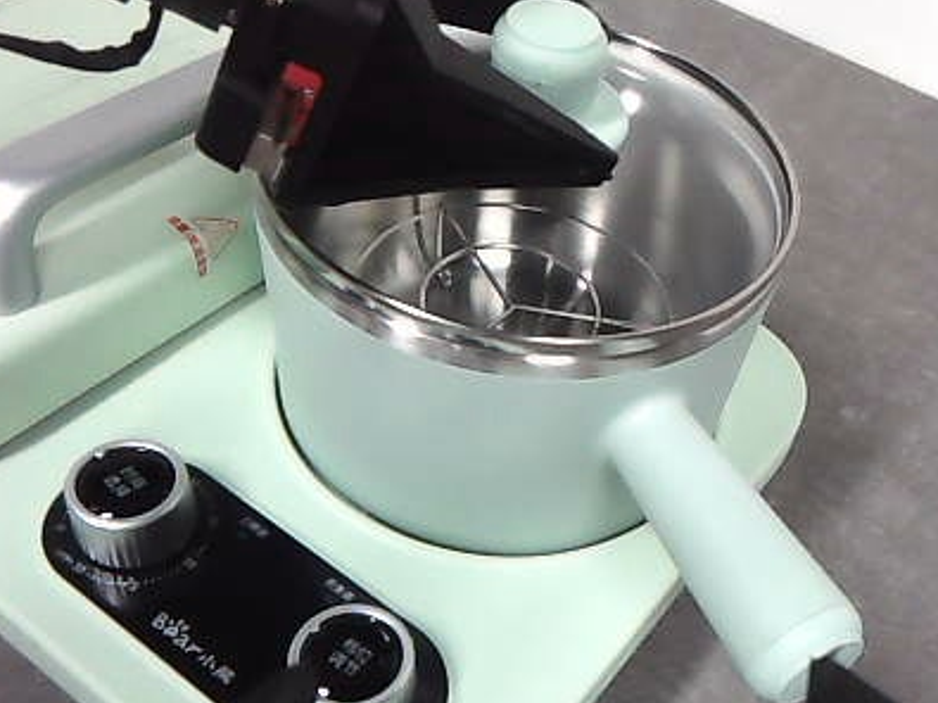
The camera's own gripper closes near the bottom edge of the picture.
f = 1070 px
Query: How much lateral travel brings the tool tip in line with the lid at (x=696, y=112)? Give it in cm. Reply in plain English.
Result: Approximately 4.2 cm to the right.
Query: Still short of the lid at (x=696, y=112) after the jaws advance 10 cm straight ahead? Yes or no?
Result: Yes
Query: on the wrist cam picture how far up or down is the lid at (x=696, y=112) from where the fingers aim
Give it in cm. Reply in plain English.
Result: 4.6 cm up in the wrist view.
